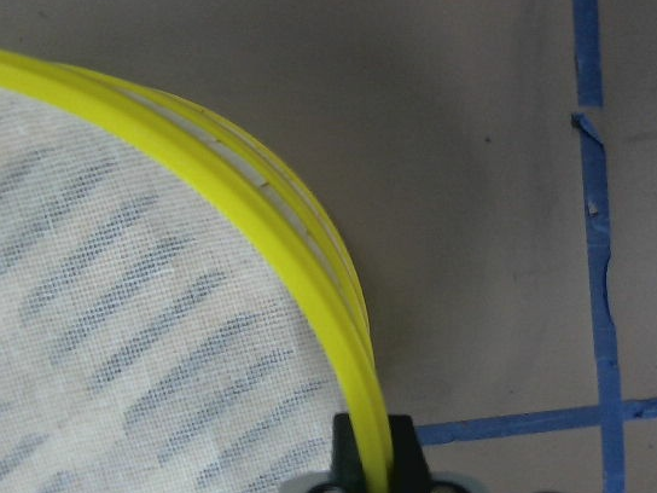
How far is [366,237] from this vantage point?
0.237 metres

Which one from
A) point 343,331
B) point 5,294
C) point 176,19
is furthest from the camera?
point 176,19

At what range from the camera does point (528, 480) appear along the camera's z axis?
25.4 centimetres

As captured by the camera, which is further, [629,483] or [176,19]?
[629,483]

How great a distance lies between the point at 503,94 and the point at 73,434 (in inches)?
7.85

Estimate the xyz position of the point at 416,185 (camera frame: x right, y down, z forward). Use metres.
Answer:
(0.037, -0.026, 0.233)

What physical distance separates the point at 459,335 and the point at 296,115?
11.7 cm

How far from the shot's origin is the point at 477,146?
23.0 cm

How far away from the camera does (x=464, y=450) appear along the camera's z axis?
25.3 cm

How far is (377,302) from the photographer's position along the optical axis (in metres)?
0.242

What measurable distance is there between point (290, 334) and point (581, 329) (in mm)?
149

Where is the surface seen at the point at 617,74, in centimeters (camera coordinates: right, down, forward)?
(11.7, -7.0, 22.4)

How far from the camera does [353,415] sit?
0.406ft

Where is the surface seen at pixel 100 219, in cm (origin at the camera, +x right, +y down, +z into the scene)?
(-6.4, -0.8, 15.7)

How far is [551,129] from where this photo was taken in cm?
22.8

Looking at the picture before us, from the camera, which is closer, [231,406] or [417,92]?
[231,406]

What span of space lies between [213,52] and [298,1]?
0.040m

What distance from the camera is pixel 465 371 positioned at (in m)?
0.246

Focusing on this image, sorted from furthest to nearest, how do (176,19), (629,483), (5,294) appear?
(629,483) > (176,19) > (5,294)

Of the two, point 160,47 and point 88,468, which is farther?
point 160,47

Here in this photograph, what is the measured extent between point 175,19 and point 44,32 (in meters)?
0.054

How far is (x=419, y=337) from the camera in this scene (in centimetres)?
24.4
